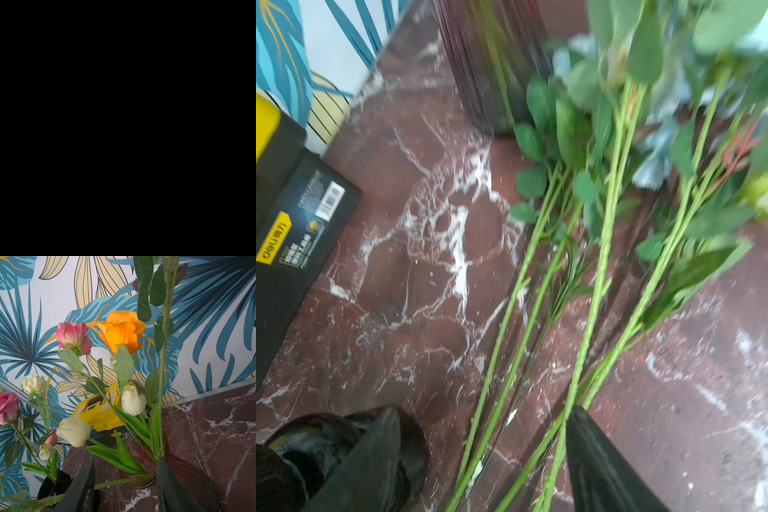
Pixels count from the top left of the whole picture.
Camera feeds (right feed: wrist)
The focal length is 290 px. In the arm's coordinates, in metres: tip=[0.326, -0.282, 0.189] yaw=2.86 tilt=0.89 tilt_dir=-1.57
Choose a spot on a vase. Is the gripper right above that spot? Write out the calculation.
Vase: at (484, 66)
Spot straight below the gripper: (546, 390)
Error right in the image ≈ -0.022 m
Error up in the image ≈ 0.251 m
Image right, in the arm's axes = (cos(yaw), sin(yaw)) = (cos(2.86), sin(2.86)) = (-0.961, 0.278)
Image up, in the arm's axes = (-sin(yaw), cos(yaw)) = (-0.278, -0.961)
Move = error right · image right + error up · image up = -0.022 · (-0.961, 0.278) + 0.251 · (-0.278, -0.961) = (-0.049, -0.247) m
Target = tip + move = (0.326, -0.282) + (-0.049, -0.247) = (0.277, -0.529) m
Distance to move = √((-0.049)² + (-0.247)²) = 0.252 m
Lined up (within 0.02 m)? 0.252 ≥ 0.02, so no
